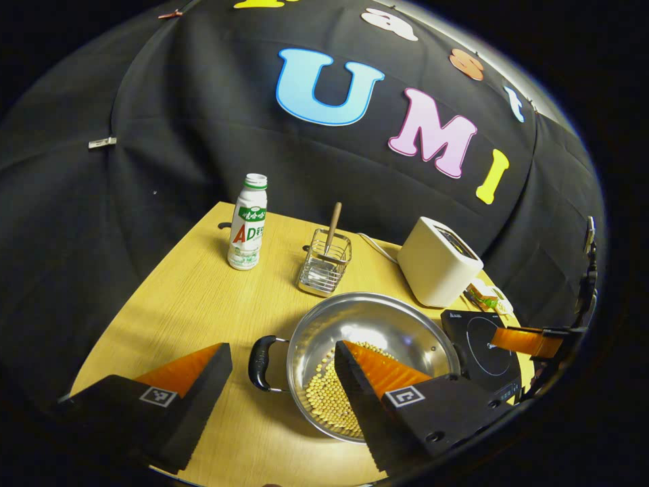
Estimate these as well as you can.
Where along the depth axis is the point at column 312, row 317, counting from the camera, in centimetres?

That's 27.2 centimetres.

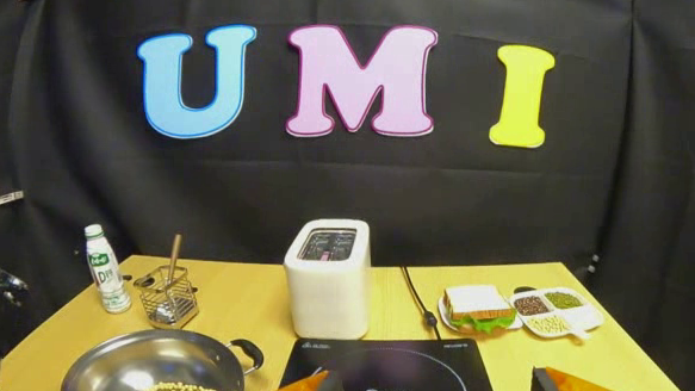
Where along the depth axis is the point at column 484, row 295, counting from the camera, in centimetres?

That's 65.1 centimetres.

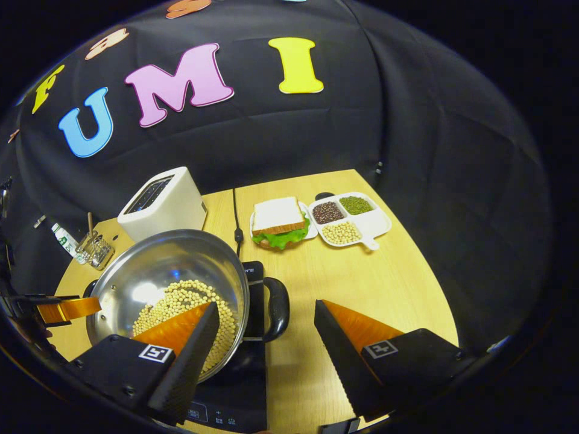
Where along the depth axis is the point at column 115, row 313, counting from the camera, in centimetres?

That's 18.0 centimetres.

